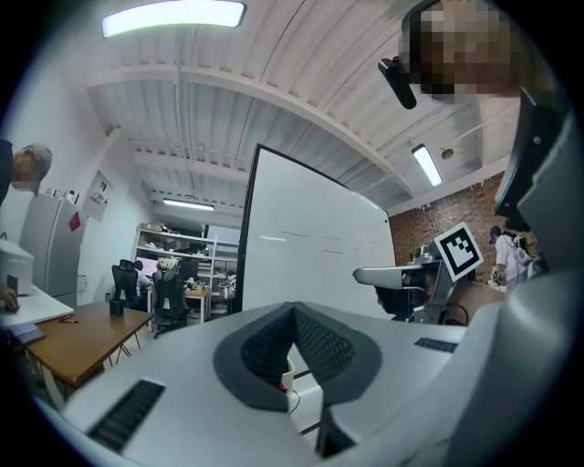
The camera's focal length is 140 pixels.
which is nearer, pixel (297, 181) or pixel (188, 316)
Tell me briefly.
Pixel (297, 181) is the nearer one.
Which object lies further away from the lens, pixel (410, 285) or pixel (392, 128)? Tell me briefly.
Pixel (392, 128) sits farther back.
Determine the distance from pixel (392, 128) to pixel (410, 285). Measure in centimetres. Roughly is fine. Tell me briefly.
Around 253 cm.
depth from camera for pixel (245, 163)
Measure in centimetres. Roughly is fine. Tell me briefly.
The depth is 240 cm.
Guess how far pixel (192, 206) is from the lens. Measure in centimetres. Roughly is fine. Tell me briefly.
I'd estimate 291 cm.
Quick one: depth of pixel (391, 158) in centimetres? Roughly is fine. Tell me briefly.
That's 211 cm.
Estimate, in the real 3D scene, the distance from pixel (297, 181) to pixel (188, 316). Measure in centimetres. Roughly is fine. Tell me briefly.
Roughly 327 cm.
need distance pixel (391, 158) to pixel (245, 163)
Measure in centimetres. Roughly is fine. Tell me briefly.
They're about 282 cm apart.
